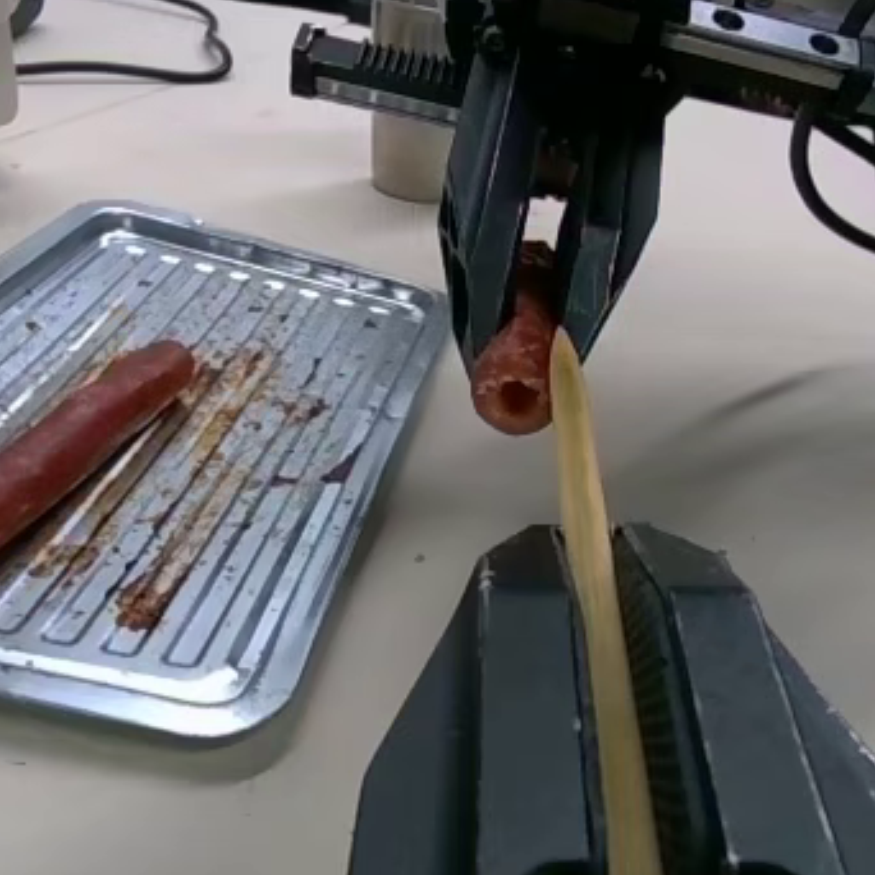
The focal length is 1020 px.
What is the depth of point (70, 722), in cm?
18.9
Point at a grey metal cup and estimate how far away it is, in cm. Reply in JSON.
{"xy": [405, 147], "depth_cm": 44.9}
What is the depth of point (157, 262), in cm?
35.3
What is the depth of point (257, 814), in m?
0.18
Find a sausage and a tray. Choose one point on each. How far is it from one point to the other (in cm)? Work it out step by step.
Sausage: at (8, 492), depth ~ 22.0 cm
Tray: at (162, 607), depth ~ 21.5 cm
Difference across the image ~ 4.3 cm
Depth difference = 22.0 - 21.5 = 0.5 cm
Total distance = sqrt(difference across the image**2 + depth difference**2) = sqrt(4.3**2 + 0.5**2) = 4.3 cm
